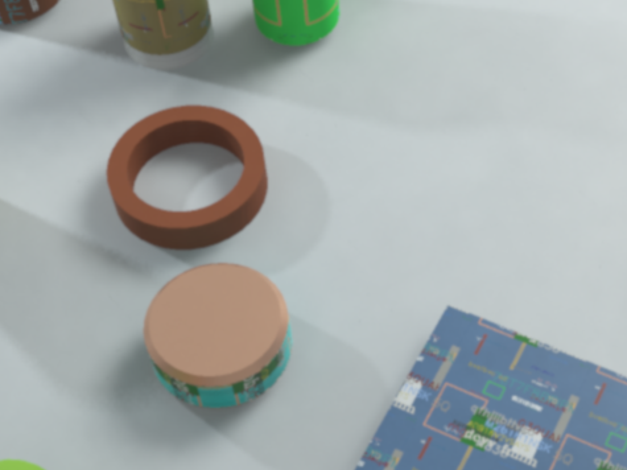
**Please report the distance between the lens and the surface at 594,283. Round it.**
Close to 79 centimetres.

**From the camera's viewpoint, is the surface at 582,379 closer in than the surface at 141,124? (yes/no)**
yes

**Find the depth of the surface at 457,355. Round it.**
Somewhere near 75 centimetres.

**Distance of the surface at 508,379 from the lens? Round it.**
The depth is 73 centimetres.

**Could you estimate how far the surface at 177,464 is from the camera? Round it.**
It's roughly 74 centimetres from the lens.

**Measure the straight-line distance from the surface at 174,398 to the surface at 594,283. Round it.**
That's roughly 27 centimetres.

